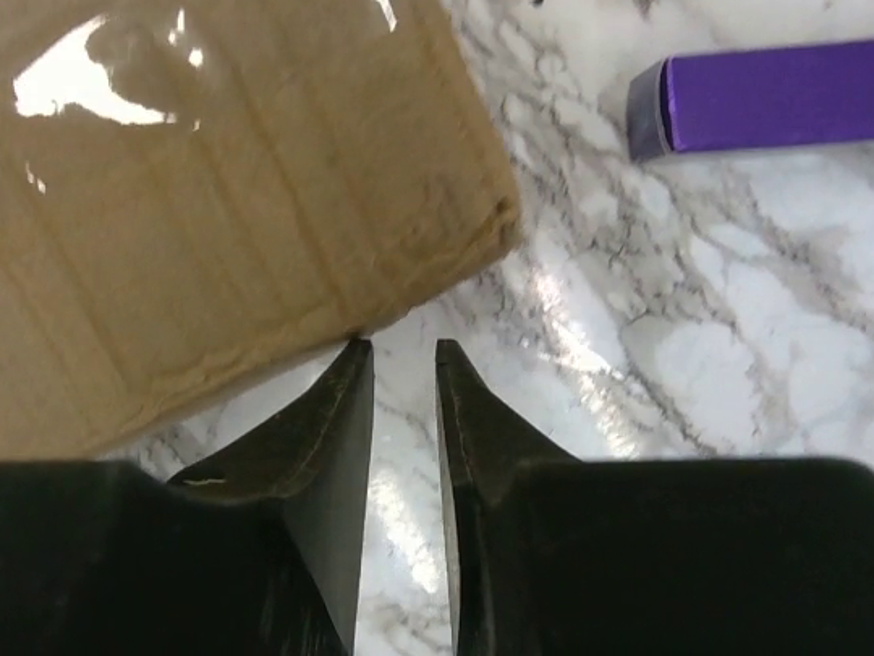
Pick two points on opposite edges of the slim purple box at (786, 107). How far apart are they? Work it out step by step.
Physical size ≈ 3.8 cm
Edges: (781, 47), (790, 145)
Size in pixels = √((790 - 781)² + (145 - 47)²) = 98 px
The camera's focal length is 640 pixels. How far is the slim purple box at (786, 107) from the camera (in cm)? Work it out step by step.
Distance from the camera = focal length · physical size / size in pixels = 640 · 3.8 / 98 = 24.8 cm
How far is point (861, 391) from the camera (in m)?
0.300
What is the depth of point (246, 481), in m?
0.074
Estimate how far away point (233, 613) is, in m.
0.060
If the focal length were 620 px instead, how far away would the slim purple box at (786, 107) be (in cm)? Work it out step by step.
Distance from the camera = focal length · physical size / size in pixels = 620 · 3.8 / 98 = 24.0 cm
